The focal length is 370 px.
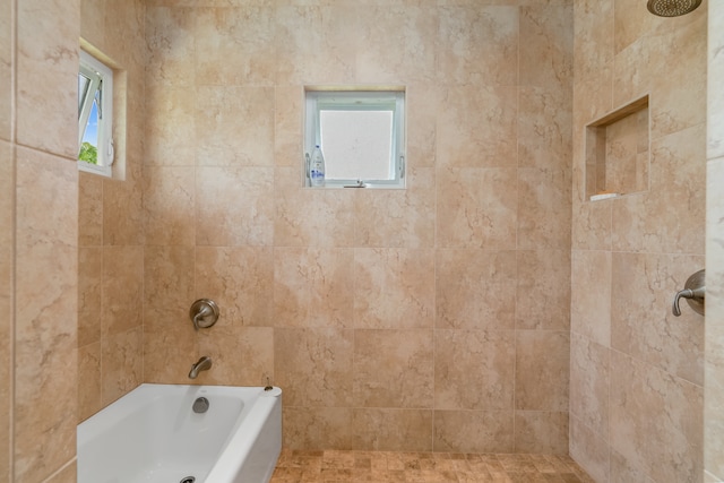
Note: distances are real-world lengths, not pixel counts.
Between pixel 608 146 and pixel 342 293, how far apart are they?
156cm

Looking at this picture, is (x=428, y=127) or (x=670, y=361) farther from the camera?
(x=428, y=127)

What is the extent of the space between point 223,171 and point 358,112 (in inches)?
33.4

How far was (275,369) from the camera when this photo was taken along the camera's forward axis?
6.61 ft

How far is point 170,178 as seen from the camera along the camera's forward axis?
2.04 meters

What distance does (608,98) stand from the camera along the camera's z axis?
172cm

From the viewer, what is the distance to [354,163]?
7.29ft

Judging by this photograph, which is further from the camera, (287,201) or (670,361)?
(287,201)

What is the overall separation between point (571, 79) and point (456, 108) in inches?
25.0

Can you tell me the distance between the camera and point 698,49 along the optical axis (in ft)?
4.15

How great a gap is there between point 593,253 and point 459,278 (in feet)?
2.12

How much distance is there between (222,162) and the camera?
2.02m

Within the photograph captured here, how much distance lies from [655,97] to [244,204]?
1.90 m

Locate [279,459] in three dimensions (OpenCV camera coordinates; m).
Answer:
(-0.42, 1.12, 1.91)

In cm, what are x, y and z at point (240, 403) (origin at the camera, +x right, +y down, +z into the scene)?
(-63, 84, 193)

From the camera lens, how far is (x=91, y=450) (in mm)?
1548

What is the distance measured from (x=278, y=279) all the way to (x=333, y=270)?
30 centimetres

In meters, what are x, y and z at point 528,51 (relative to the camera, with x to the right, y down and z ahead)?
(0.89, -1.02, 1.99)

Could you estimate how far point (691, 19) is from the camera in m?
1.29

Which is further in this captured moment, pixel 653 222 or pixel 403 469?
pixel 403 469

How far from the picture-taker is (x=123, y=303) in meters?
1.90
